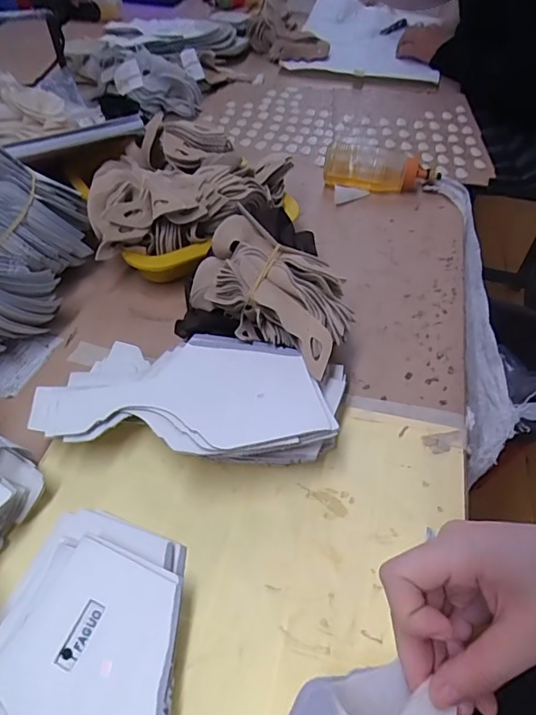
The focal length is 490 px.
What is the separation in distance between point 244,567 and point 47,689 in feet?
0.413

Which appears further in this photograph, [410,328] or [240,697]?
[410,328]

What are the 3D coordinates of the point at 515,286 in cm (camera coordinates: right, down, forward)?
(75.9, -21.9, 149.3)

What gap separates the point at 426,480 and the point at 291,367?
13.2cm

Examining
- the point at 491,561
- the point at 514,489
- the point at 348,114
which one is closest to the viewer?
the point at 491,561

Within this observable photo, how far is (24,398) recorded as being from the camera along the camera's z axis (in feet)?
1.355

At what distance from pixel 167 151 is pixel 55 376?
0.849 feet

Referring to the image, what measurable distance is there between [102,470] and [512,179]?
100.4 cm

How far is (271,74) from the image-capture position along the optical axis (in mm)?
942

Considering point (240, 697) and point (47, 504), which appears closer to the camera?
point (240, 697)

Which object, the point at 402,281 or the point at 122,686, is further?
the point at 402,281

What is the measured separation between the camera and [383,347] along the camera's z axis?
452 mm

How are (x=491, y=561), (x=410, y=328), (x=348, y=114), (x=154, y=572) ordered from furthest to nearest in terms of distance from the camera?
(x=348, y=114) > (x=410, y=328) > (x=154, y=572) > (x=491, y=561)

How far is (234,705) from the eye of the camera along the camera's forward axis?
27.9cm

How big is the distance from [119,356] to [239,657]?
0.240 meters

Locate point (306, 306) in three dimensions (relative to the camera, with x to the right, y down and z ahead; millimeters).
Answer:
(30, -40, 385)

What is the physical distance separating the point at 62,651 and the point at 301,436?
0.187m

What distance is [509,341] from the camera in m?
0.987

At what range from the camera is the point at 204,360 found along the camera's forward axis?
0.379 metres

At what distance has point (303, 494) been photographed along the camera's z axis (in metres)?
0.360

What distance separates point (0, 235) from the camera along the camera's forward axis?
42.4cm

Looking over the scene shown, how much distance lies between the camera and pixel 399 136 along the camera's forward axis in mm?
778

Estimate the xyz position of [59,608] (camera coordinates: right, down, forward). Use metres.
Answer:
(-0.121, 0.146, 0.287)
